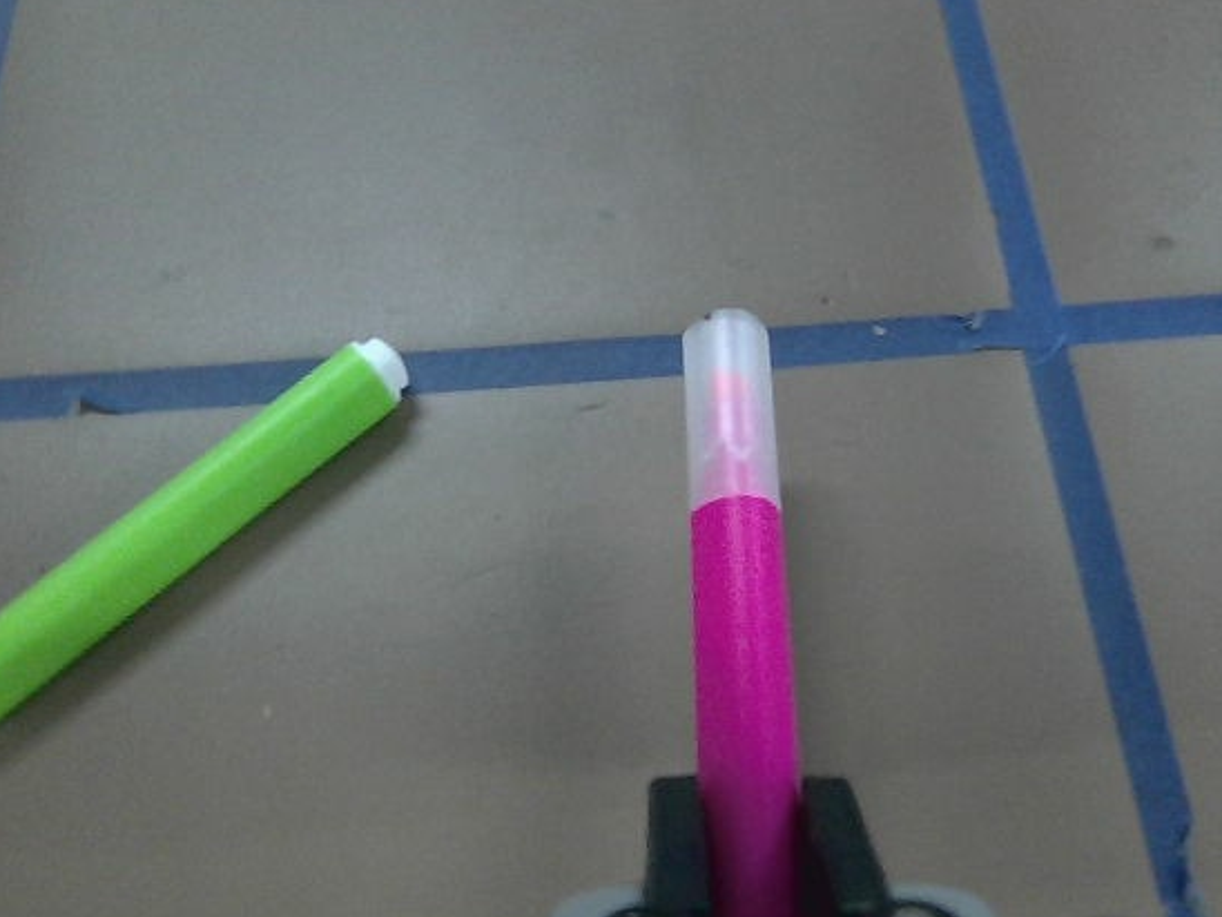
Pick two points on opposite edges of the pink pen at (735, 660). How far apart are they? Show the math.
Actual size ≈ 1.4 cm
Endpoints: (696, 663), (790, 657)
Apparent size = √((790 - 696)² + (663 - 657)²) = 94 px
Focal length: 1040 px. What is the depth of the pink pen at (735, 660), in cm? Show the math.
Depth = focal length × actual size / apparent size = 1040 × 1.4 / 94 = 15.5 cm
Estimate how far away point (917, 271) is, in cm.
23.2
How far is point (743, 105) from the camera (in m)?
0.250
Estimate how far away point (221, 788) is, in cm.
18.8
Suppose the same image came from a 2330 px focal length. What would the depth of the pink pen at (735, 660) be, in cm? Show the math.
Depth = focal length × actual size / apparent size = 2330 × 1.4 / 94 = 34.7 cm
